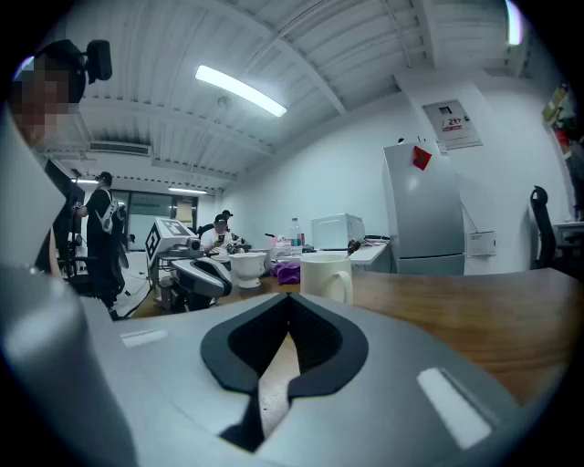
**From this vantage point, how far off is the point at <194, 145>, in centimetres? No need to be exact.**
Approximately 230 centimetres

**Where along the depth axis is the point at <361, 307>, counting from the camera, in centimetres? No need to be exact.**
Approximately 20 centimetres

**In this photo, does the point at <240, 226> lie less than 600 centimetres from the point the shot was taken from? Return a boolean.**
True

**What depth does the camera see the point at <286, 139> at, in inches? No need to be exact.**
Approximately 93 inches

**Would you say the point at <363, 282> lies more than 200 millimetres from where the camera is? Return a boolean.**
True

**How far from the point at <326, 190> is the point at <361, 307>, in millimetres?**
Approximately 1804 millimetres

